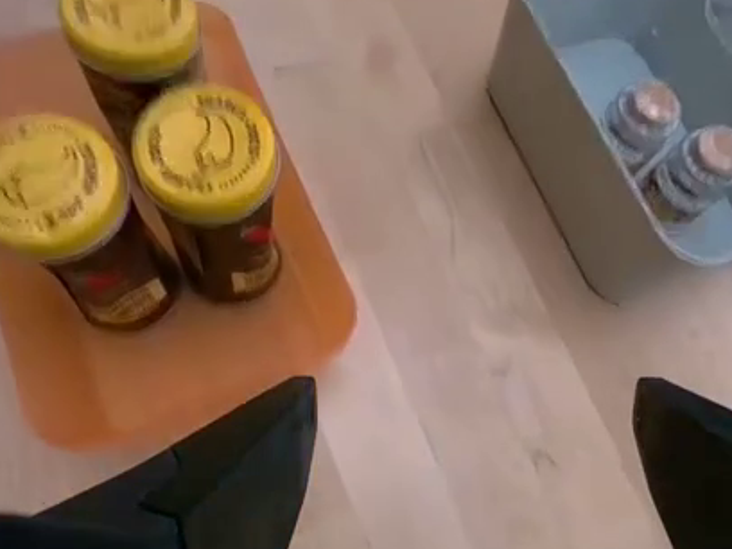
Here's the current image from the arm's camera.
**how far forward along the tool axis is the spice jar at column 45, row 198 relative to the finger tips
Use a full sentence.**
Moving straight along its axis, the tool tip reaches the level of the spice jar at column 45, row 198 after 90 mm.

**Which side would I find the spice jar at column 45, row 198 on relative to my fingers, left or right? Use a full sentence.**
To center on the spice jar at column 45, row 198, the arm must translate left.

